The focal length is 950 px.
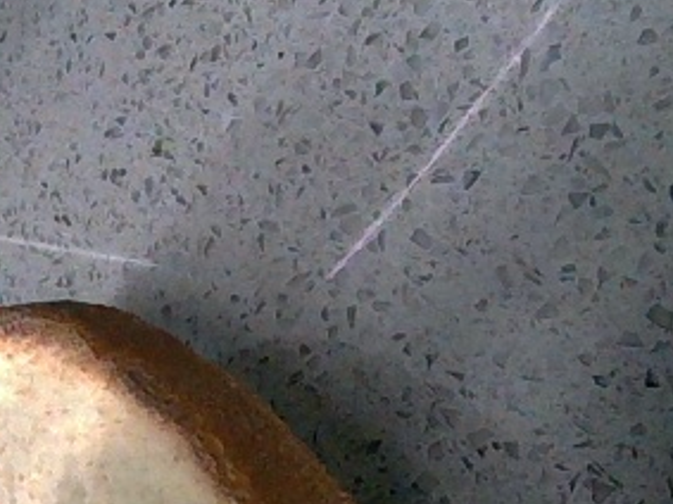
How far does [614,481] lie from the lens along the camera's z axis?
112 millimetres

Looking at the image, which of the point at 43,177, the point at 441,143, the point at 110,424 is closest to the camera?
the point at 110,424

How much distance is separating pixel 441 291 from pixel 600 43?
0.037 metres

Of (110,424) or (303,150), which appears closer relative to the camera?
(110,424)

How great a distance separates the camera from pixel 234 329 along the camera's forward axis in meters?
0.145

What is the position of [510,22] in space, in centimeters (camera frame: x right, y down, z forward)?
(2.3, -3.0, 12.9)

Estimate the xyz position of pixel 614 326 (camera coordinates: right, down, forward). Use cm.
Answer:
(3.3, 0.9, 11.5)

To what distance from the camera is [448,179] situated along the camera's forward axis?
0.425 feet

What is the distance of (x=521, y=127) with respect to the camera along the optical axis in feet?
0.411

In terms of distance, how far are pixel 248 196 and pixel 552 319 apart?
2.06 inches

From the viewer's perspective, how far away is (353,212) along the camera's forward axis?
137mm

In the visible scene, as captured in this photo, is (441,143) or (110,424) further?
(441,143)

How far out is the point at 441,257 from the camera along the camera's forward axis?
128mm

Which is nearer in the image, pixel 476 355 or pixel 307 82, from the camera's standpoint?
pixel 476 355

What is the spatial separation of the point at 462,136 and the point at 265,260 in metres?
0.035

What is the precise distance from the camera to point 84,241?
0.166 meters

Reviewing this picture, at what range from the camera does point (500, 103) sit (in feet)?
0.418

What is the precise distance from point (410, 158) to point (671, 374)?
0.045 meters

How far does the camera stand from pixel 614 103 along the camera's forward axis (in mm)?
119

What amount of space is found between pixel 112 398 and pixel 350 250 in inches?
1.77

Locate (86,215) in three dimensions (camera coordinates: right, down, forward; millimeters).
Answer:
(-44, -6, 166)

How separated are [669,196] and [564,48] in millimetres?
24

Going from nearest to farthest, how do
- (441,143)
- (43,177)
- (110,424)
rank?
(110,424)
(441,143)
(43,177)
